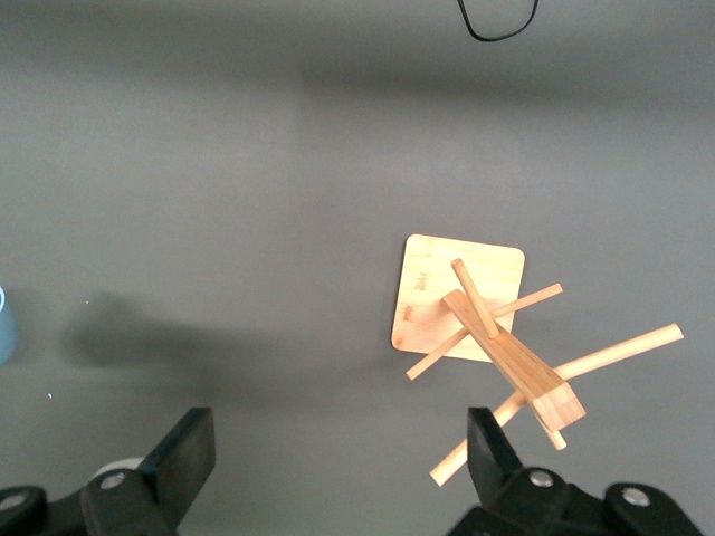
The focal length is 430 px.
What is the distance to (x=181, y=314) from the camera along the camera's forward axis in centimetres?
60.4

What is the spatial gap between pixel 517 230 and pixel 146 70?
53.7cm

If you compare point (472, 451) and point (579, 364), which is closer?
point (472, 451)

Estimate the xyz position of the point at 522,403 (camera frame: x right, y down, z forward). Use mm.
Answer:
(107, 89, 287)

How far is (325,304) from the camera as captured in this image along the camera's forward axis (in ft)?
1.968

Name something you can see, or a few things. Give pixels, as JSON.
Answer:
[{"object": "cup", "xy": [3, 324]}]

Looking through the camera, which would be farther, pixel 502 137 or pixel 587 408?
pixel 587 408

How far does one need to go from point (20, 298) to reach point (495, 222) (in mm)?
671

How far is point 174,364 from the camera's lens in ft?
2.013

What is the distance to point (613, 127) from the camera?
0.565m

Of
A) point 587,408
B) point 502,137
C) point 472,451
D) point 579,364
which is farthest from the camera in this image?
point 587,408

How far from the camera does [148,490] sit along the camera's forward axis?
4.27 inches

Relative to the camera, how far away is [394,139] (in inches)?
22.48

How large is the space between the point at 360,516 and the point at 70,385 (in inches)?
18.27

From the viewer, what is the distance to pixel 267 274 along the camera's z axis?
596 millimetres

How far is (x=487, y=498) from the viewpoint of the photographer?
4.89 inches

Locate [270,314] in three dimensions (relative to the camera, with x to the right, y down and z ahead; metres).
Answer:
(-0.125, 0.062, 0.603)

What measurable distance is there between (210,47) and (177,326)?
379 millimetres
